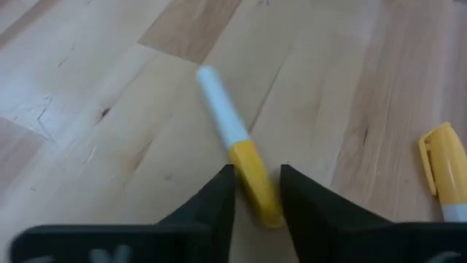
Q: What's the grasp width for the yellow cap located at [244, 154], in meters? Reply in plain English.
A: To grasp the yellow cap located at [244, 154], the gripper must open about 0.010m.
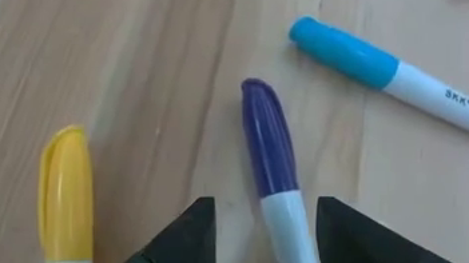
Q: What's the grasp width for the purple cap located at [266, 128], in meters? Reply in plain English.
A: To grasp the purple cap located at [266, 128], the gripper must open about 0.013m.
